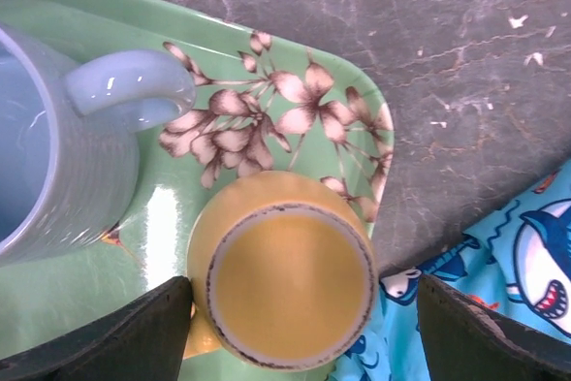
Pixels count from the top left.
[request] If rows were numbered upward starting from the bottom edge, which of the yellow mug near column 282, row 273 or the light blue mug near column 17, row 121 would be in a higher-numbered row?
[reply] The light blue mug
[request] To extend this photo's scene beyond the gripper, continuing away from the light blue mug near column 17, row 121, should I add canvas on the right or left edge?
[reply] Right
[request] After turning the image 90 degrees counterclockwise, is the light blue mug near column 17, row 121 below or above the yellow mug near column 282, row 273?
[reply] Below
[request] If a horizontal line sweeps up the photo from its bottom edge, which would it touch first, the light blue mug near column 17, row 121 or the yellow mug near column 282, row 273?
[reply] The yellow mug
